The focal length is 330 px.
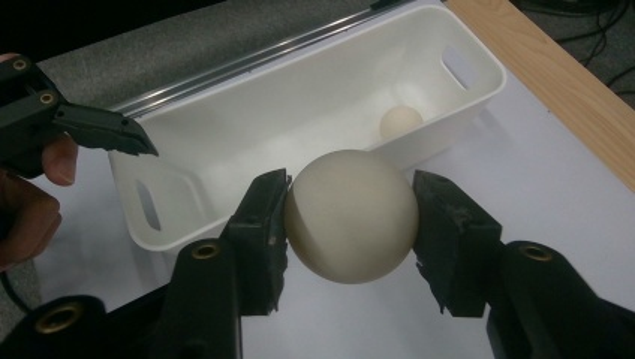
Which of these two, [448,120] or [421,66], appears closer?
[448,120]

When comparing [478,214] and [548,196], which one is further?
[548,196]

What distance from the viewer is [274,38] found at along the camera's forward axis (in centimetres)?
124.3

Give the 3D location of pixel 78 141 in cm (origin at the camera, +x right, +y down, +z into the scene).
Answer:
(-11.7, -1.8, 15.8)

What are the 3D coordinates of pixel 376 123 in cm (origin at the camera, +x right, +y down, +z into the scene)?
(6.0, -5.6, 32.8)

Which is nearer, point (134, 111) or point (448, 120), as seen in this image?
point (448, 120)

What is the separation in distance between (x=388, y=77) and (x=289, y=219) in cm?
26.8

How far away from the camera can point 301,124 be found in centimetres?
31.9

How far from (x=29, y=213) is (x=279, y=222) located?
187mm

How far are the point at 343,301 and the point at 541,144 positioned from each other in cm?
24.5

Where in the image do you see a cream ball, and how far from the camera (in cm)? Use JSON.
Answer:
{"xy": [349, 216], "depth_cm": 8.7}

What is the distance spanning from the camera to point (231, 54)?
1216 millimetres

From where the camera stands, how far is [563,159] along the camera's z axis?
12.20 inches

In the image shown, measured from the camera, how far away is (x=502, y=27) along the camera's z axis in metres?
0.406

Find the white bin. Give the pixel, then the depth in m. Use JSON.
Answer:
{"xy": [315, 96], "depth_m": 0.292}

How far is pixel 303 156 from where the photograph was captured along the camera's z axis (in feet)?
1.045

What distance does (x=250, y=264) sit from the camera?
7.4 centimetres

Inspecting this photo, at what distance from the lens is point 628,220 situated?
0.285 m

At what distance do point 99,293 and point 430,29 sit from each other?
1.183 feet
